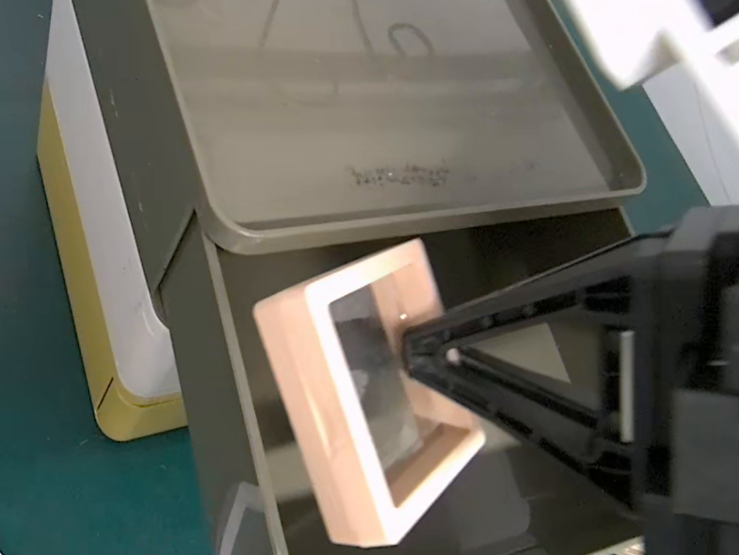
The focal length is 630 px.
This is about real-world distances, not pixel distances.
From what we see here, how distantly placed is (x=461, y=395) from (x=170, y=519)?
0.673ft

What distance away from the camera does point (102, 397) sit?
0.310 metres

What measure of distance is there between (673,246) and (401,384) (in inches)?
3.22

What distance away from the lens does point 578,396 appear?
0.189 metres

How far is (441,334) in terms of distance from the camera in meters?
0.204

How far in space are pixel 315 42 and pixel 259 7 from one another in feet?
0.076

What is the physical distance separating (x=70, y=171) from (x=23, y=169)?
0.087 metres

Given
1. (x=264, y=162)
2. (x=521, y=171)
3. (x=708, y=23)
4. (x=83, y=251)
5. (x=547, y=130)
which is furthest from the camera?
(x=83, y=251)

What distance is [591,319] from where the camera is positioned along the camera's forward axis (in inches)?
7.44

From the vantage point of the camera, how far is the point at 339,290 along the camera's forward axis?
19.1 centimetres

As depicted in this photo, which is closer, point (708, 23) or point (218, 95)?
point (708, 23)

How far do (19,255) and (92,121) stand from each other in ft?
0.416

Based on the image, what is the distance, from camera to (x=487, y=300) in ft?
0.668

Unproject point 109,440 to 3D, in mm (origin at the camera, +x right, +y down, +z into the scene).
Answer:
(-145, 85, 328)

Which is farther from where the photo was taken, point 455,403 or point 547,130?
point 547,130

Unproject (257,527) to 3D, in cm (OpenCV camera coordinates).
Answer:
(-2.8, 5.8, 15.2)

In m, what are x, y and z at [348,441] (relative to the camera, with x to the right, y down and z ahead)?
(-0.007, 0.042, 0.174)

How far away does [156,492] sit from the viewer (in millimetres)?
330

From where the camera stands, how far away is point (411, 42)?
0.863 feet

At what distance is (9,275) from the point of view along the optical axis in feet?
1.108

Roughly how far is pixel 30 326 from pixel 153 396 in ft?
0.364

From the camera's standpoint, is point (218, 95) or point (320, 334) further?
point (218, 95)

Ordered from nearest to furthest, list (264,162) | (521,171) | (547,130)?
(264,162)
(521,171)
(547,130)
